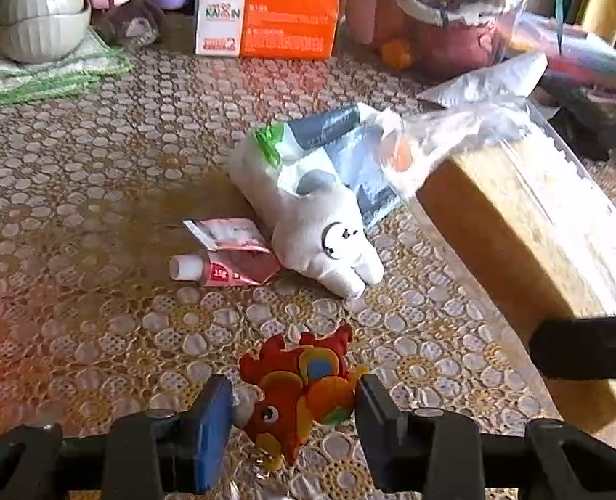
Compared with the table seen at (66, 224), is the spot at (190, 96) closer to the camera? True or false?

false

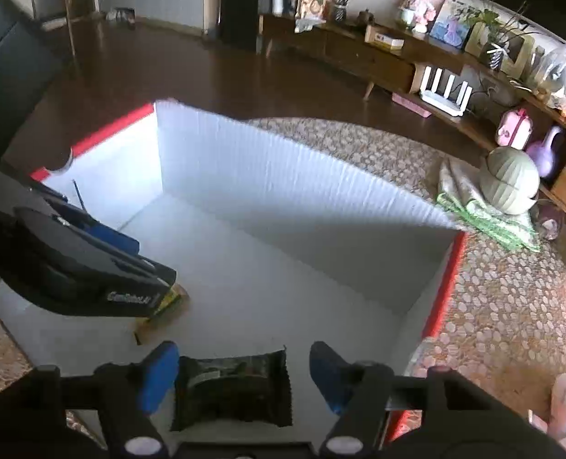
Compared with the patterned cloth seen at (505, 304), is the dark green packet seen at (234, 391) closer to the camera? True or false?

true

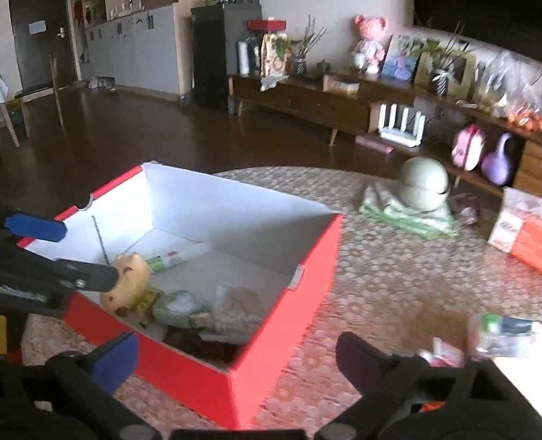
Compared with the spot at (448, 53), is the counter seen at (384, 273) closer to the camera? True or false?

true

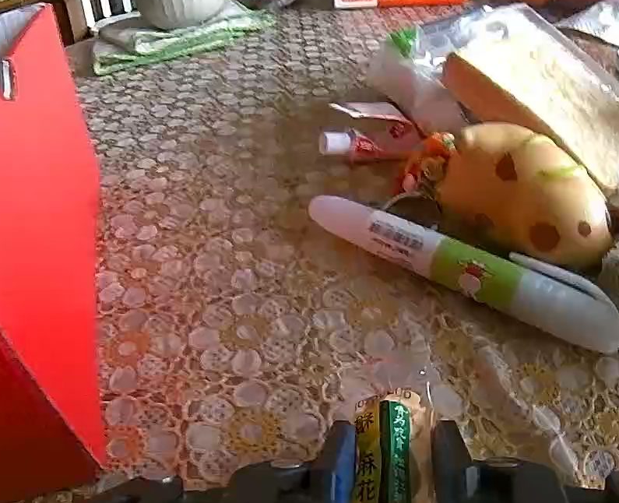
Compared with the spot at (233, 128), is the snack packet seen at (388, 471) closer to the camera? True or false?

true

